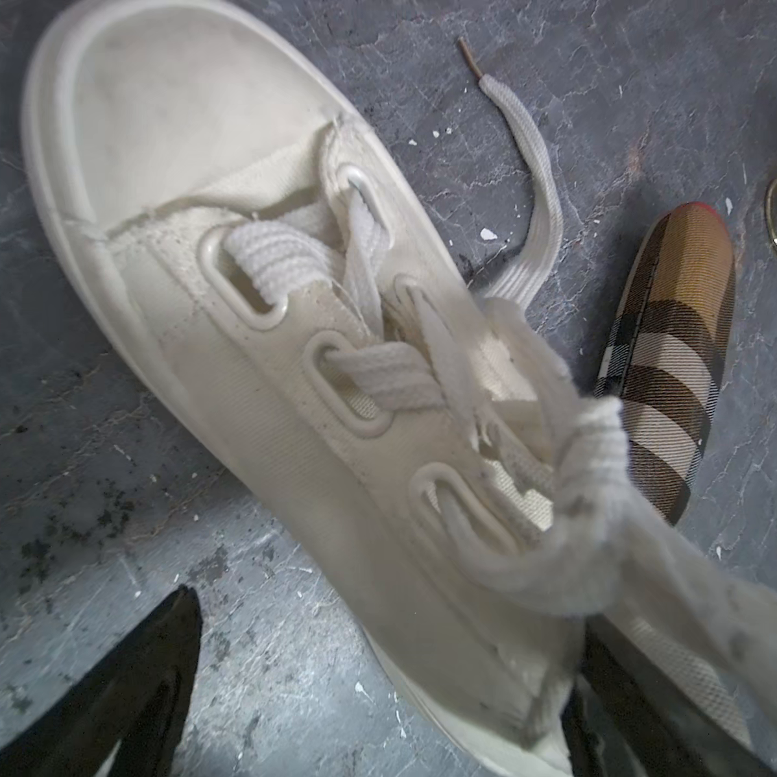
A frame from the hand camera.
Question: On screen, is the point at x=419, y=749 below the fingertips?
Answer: Yes

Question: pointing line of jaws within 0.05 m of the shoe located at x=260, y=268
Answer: No

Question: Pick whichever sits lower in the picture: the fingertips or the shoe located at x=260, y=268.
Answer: The fingertips

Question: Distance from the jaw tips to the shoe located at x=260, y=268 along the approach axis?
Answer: Approx. 4.3 cm

